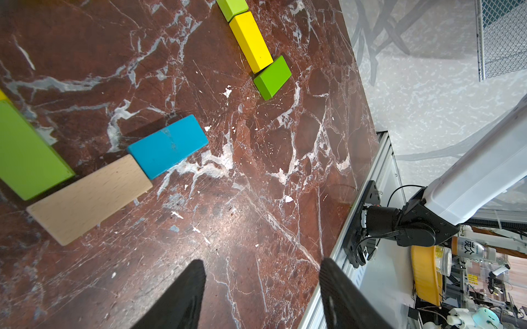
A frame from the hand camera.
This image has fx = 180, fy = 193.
Estimate the camera's range to the blue block at (168, 145). Measure in centimeters. The camera is separated from the blue block at (168, 145) by 15.7 centimeters.
Test item: indicate whether the blue block at (168, 145) is located left or right of the gripper. From the hand's current position, the blue block at (168, 145) is to the left.
Would the hand remain short of the plain wood block at (88, 199) following a 6 centimeters forward move along its axis? (Y/N) N
Horizontal and vertical move so the jaws point at the plain wood block at (88, 199)? Measure in centimeters. For a straight-on approach to the plain wood block at (88, 199), shift the end effector 11.6 centimeters left and 1.2 centimeters up.
In the end effector frame, what up/down move lines me up with the blue block at (168, 145)? Measure in centimeters. In the gripper frame, the vertical correction needed to align with the blue block at (168, 145) is 3.0 centimeters up.
